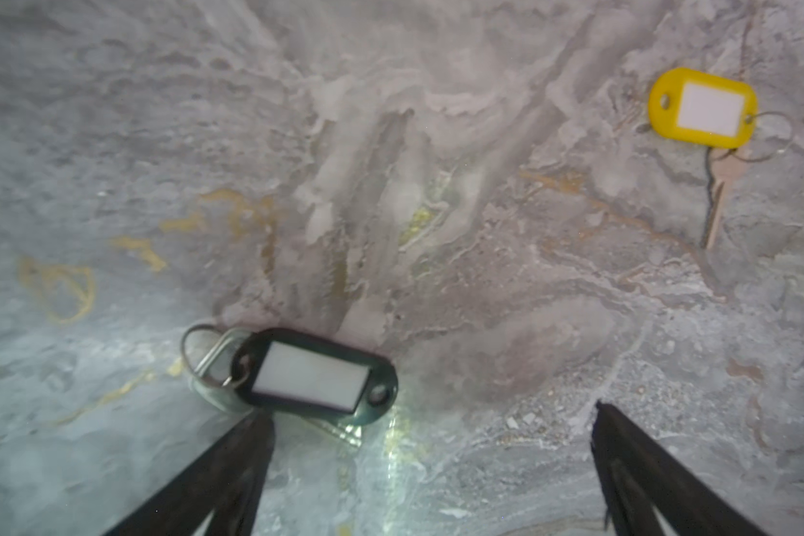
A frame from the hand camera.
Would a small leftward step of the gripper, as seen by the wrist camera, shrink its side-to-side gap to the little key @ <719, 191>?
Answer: no
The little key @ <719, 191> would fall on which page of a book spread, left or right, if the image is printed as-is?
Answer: right
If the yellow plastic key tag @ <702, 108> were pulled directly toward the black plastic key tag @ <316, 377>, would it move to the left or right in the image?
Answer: left
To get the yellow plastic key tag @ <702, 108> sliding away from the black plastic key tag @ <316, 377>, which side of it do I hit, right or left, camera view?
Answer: left
